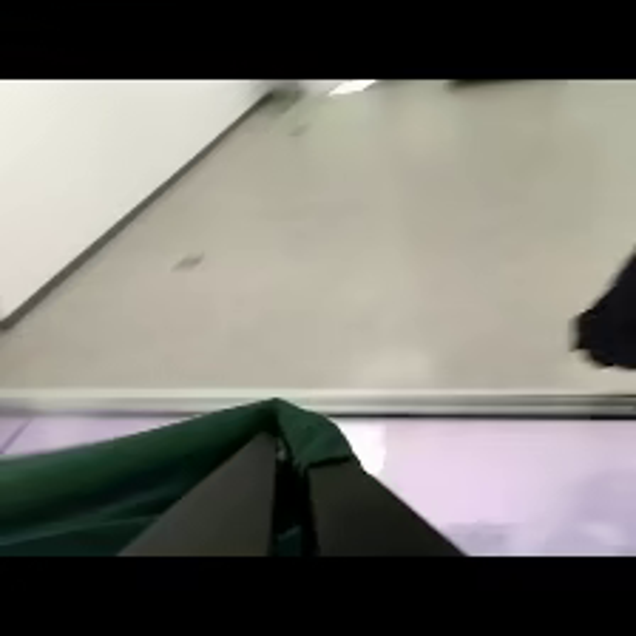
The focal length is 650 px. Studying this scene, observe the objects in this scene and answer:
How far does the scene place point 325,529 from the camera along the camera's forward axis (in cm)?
11.3

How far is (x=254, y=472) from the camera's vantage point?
0.437 feet

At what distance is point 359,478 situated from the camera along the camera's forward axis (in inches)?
5.00

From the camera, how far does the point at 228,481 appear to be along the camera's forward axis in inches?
5.07

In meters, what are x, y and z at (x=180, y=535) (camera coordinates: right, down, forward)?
(-0.015, 0.029, 0.105)

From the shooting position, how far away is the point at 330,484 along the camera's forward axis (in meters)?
0.13

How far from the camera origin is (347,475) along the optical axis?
0.428 ft

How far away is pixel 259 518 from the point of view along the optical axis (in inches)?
4.61

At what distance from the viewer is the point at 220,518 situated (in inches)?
4.37

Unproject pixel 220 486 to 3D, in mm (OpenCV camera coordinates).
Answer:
(-11, 26, 126)

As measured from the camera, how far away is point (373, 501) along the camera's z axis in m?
0.12
